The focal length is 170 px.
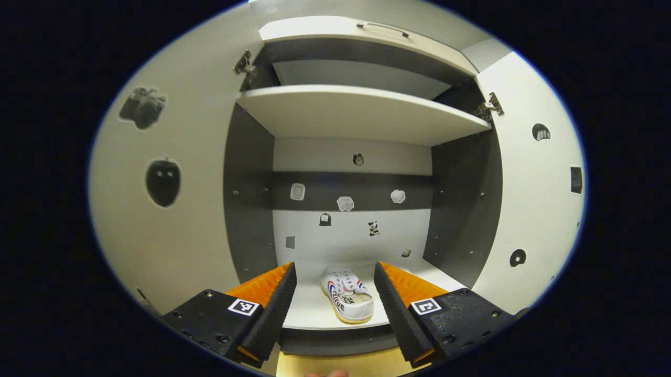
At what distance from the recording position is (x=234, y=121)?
0.677 feet

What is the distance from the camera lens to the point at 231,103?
0.16 meters

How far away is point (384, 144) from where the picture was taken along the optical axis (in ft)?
1.50

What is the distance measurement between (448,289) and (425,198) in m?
0.32

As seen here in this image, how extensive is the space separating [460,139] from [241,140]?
19.48 inches

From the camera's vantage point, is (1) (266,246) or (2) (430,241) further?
(2) (430,241)

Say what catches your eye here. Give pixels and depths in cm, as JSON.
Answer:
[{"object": "shelf", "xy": [361, 112], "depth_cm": 27.3}, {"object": "white shoe", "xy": [348, 302], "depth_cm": 24.9}]

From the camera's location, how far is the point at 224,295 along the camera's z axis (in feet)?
0.21

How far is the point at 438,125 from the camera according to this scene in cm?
27.5

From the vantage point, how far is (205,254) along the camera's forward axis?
122 millimetres

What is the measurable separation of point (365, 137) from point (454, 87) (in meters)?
0.33

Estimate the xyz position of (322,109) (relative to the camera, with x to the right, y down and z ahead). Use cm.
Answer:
(-2.2, -16.6, 26.4)

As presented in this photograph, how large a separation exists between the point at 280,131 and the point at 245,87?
0.20 meters

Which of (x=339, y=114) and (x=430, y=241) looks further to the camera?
(x=430, y=241)

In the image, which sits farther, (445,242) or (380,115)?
(445,242)

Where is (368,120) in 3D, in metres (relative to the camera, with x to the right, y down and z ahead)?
(0.068, -0.166, 0.307)

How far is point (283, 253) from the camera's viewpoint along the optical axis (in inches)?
18.08

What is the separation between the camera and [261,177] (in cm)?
36.3
